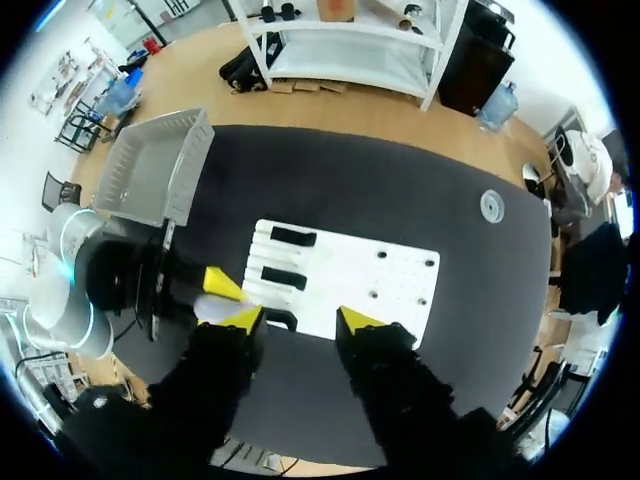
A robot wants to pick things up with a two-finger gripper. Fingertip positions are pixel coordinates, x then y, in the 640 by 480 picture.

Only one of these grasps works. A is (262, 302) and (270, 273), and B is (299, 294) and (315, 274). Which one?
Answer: B

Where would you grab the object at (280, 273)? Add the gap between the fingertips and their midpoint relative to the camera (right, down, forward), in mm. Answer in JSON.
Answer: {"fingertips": [[283, 290], [289, 263]], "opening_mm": 41, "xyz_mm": [-30, 65, 304]}

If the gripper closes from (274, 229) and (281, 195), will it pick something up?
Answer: No

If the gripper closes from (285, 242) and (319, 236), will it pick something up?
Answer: No

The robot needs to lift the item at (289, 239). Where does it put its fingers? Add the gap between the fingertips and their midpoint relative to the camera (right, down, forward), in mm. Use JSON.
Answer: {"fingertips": [[292, 252], [298, 225]], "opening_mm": 40, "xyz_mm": [-18, 8, 312]}

